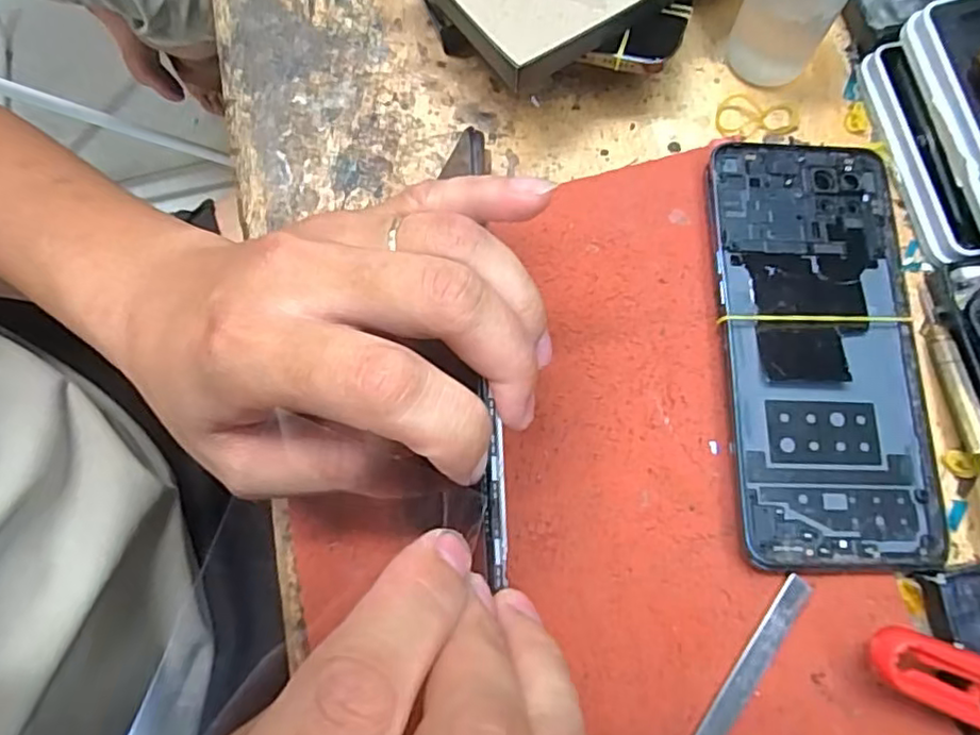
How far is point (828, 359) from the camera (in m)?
0.242
